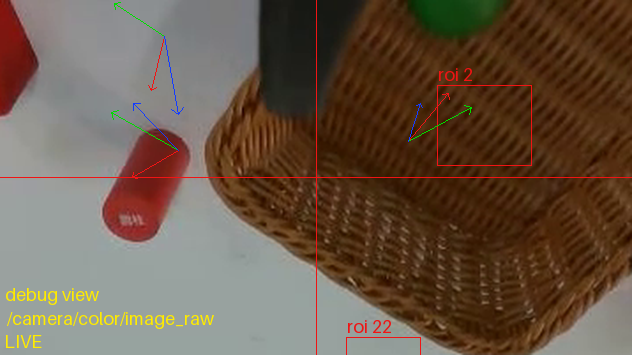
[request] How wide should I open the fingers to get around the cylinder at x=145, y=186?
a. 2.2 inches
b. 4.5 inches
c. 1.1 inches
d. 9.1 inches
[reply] c
